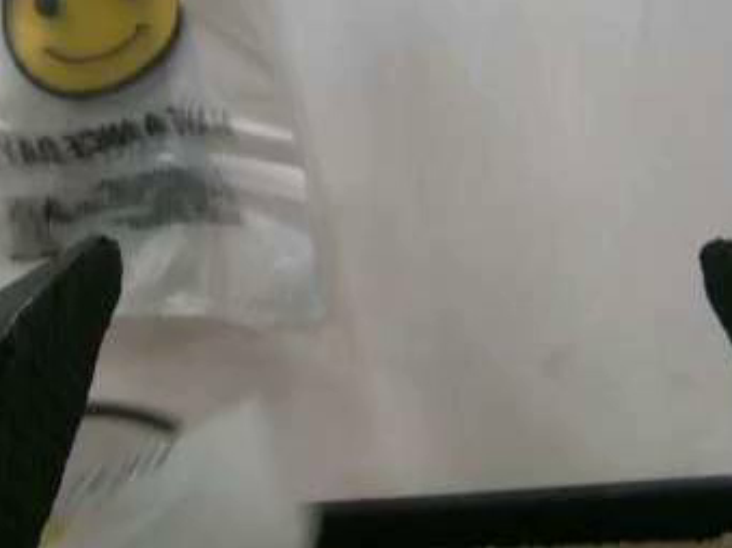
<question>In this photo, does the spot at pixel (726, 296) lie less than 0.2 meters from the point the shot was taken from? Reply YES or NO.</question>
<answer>YES</answer>
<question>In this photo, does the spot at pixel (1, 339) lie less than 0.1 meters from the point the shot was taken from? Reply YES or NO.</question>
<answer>YES</answer>
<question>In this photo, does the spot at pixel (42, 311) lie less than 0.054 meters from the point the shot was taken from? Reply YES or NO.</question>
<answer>NO</answer>
